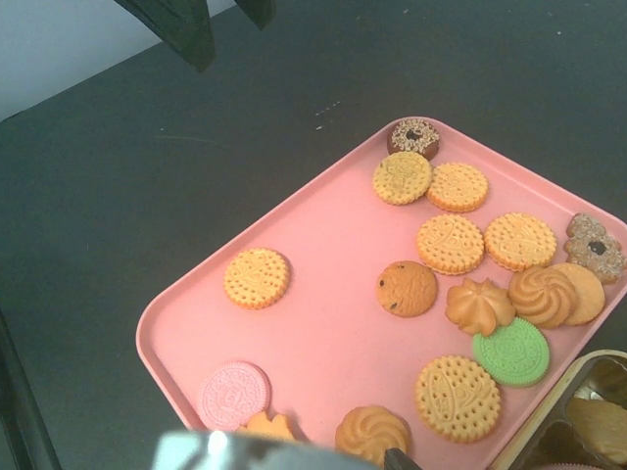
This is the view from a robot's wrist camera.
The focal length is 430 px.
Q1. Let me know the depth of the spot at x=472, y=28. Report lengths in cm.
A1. 48.0

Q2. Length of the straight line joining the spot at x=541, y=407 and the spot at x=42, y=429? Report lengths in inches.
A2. 11.6

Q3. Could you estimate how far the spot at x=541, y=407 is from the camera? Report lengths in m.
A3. 0.204

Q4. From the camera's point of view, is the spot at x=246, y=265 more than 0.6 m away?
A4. No

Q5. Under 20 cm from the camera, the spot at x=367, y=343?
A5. No

